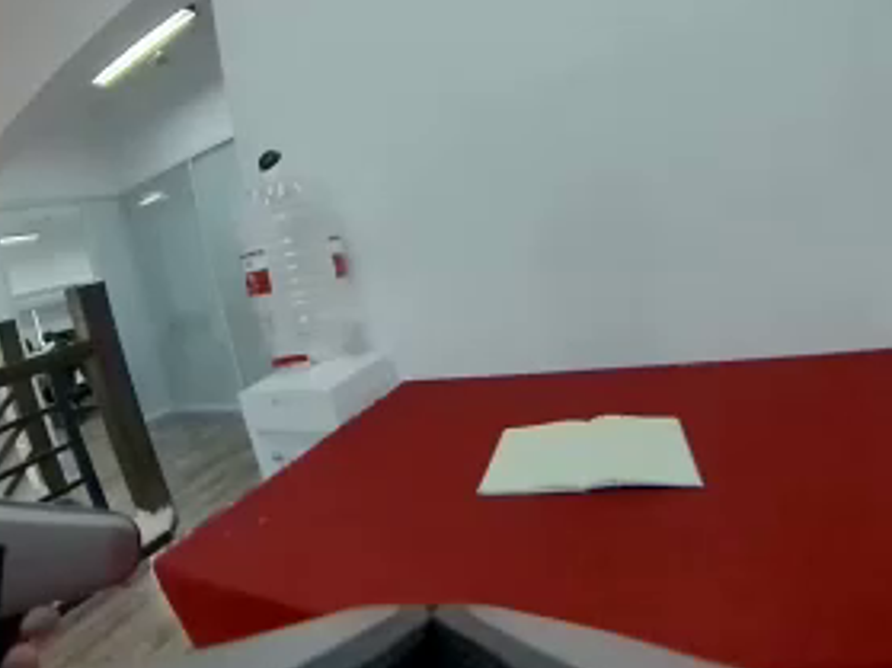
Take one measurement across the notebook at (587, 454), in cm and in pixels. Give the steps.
Real size ~ 29.4 cm
Edge pixels: (492, 460), (690, 449)
Size in the image = sqrt((690 - 492)**2 + (460 - 449)**2) = 198 px
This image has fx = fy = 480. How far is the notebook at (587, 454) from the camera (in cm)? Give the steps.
Depth = focal length * real size / size in the image = 480 * 29.4 / 198 = 71.3 cm
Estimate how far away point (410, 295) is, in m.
1.23
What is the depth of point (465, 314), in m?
1.18
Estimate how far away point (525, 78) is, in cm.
96.3
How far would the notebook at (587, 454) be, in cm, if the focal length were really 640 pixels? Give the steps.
Depth = focal length * real size / size in the image = 640 * 29.4 / 198 = 95.0 cm
